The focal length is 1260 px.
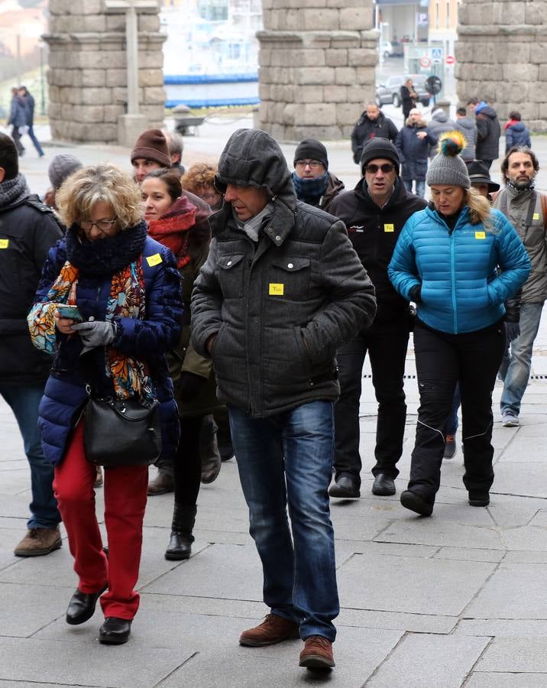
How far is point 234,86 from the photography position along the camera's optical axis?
152 feet

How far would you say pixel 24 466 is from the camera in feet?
25.0

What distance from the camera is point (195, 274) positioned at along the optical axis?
5848mm

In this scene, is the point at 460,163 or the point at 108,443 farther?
the point at 460,163

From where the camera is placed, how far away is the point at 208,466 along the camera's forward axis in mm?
6871

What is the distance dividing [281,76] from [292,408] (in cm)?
2932

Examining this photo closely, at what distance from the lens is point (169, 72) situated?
55125mm

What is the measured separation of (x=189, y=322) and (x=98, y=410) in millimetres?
1320

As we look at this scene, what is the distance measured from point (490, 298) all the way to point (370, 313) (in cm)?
201

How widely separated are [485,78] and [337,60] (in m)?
4.95

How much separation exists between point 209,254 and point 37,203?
4.27 ft

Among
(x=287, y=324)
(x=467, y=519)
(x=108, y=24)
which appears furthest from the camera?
(x=108, y=24)

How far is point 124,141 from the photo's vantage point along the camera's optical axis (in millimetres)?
31484

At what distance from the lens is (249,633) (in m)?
4.57

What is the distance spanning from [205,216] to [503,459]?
2705 mm

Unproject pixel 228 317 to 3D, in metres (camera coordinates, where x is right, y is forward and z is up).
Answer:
(-0.16, 4.51, 0.09)

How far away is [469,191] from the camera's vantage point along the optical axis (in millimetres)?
6387

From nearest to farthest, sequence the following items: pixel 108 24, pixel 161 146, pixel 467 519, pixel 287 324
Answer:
pixel 287 324
pixel 467 519
pixel 161 146
pixel 108 24

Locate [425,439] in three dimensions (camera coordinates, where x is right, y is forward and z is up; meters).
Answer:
(0.78, 6.39, -0.48)

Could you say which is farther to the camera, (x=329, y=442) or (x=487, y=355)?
(x=487, y=355)

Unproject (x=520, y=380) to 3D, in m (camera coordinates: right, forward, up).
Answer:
(1.66, 8.41, -0.24)

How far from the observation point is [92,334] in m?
4.56
